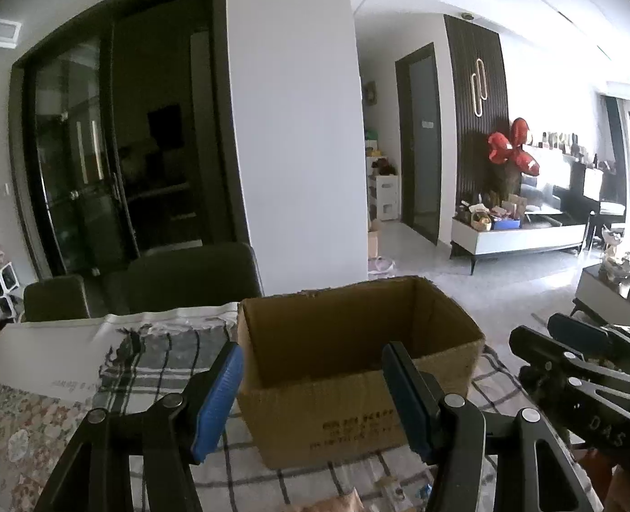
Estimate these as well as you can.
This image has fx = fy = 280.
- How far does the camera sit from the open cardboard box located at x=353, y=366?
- Roughly 379 mm
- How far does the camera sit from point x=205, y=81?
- Roughly 1129 mm
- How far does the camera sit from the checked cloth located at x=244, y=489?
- Roughly 222 mm
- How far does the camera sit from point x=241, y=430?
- Roughly 302 mm
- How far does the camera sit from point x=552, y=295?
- Roughly 1659 mm
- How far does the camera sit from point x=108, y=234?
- Roughly 1302 mm
